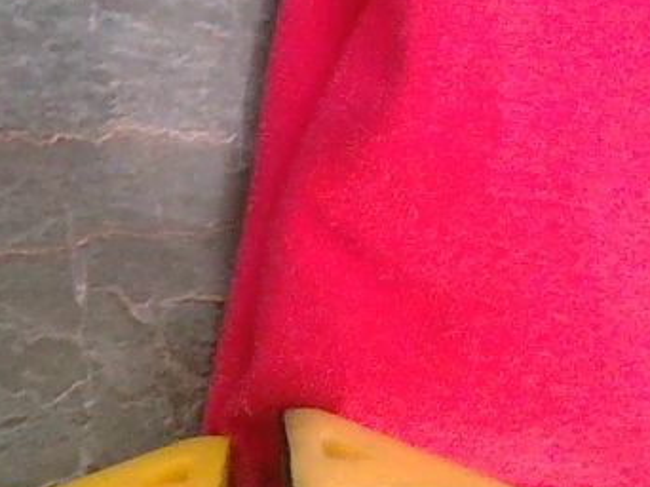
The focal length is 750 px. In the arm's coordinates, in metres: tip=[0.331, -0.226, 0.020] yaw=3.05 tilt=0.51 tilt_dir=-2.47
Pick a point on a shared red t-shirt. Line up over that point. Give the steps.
Shared red t-shirt: pixel (561, 96)
Going straight down, the gripper lands at: (251, 447)
Gap right in the picture ≈ 0.047 m
Gap up in the picture ≈ 0.044 m
Picture right, in the arm's axes = (cos(yaw), sin(yaw)) = (cos(3.05), sin(3.05)) = (-0.996, 0.091)
Picture up, in the arm's axes = (-sin(yaw), cos(yaw)) = (-0.091, -0.996)
Move = gap right × picture right + gap up × picture up = 0.047 × (-0.996, 0.091) + 0.044 × (-0.091, -0.996) = (-0.051, -0.040) m
Goal = tip + move = (0.331, -0.226) + (-0.051, -0.040) = (0.280, -0.266) m
Distance to move = √((-0.051)² + (-0.040)²) = 0.065 m
Lined up to begin with (within 0.02 m)? 0.065 ≥ 0.02, so no
